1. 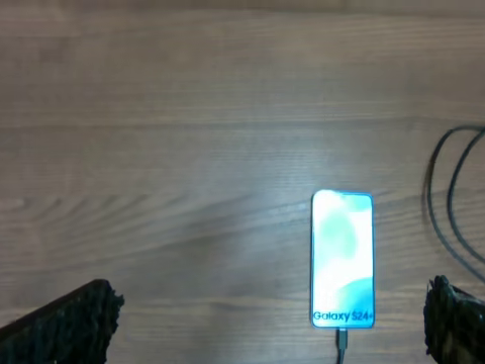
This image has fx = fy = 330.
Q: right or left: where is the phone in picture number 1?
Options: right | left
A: right
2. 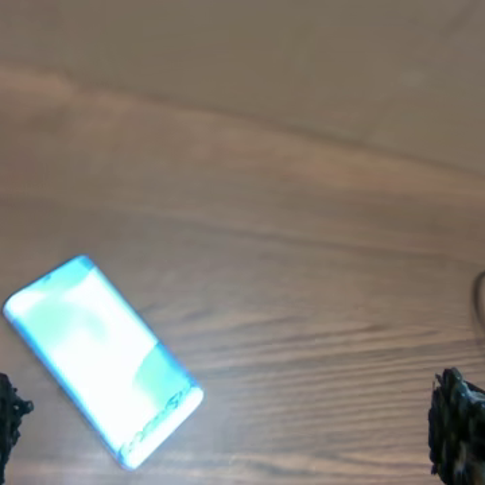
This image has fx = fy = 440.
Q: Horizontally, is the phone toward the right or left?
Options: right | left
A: left
